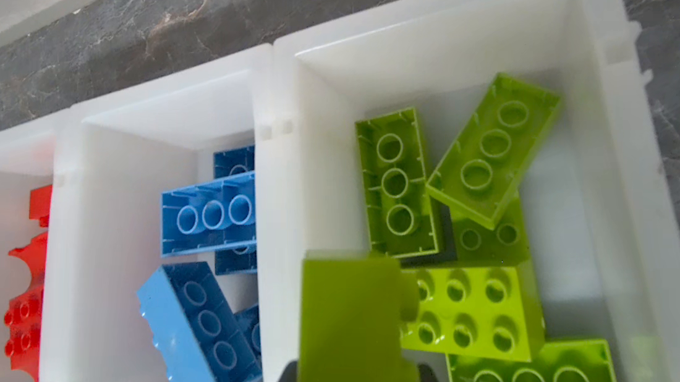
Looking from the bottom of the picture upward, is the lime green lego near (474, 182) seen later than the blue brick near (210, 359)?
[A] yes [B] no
A
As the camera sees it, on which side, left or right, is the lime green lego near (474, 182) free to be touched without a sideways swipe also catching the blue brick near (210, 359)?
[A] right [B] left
A
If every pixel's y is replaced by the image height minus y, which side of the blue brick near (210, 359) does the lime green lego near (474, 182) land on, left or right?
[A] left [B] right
B
